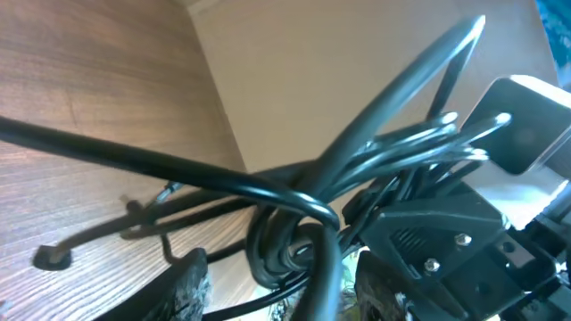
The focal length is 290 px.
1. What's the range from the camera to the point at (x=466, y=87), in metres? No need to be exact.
about 0.70 metres
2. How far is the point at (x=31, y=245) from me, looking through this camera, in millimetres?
about 326 millimetres
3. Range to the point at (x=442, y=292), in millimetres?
about 161 millimetres
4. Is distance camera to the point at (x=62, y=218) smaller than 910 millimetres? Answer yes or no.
yes
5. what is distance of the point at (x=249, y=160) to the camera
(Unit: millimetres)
about 880 millimetres
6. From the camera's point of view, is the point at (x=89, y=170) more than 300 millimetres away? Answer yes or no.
yes
